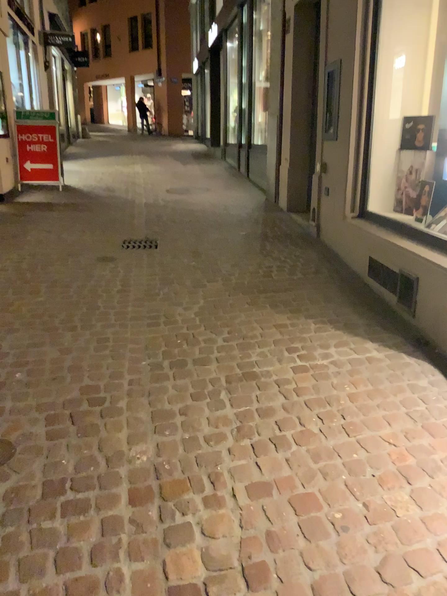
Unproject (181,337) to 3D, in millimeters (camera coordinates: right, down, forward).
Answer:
(-242, 273, 2939)

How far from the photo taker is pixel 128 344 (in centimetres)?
286

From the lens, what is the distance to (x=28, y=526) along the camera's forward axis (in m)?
1.63

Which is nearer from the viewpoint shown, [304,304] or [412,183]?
[304,304]

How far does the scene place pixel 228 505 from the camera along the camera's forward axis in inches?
67.9

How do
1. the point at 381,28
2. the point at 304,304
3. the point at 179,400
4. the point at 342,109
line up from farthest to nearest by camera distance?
the point at 342,109 > the point at 381,28 > the point at 304,304 > the point at 179,400

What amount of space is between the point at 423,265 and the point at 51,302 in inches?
94.8

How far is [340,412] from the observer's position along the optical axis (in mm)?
2201

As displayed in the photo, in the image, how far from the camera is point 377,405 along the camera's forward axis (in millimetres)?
2238

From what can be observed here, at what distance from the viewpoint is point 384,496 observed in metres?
1.74

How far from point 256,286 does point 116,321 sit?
3.63ft

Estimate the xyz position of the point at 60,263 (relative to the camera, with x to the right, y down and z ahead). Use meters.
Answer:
(-1.38, -0.24, 4.25)

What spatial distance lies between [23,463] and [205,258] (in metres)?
2.73

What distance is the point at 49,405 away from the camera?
228 centimetres

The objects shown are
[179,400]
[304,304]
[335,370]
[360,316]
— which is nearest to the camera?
[179,400]

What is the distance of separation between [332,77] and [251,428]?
338 cm

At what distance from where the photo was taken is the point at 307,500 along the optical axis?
173cm

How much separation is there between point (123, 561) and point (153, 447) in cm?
54

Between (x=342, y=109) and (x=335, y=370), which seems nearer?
(x=335, y=370)

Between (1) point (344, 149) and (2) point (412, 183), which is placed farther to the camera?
(1) point (344, 149)

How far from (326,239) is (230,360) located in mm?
2431

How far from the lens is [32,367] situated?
2.59 metres

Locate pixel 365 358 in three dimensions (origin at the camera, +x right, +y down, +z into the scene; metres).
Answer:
(0.76, 0.36, 2.64)
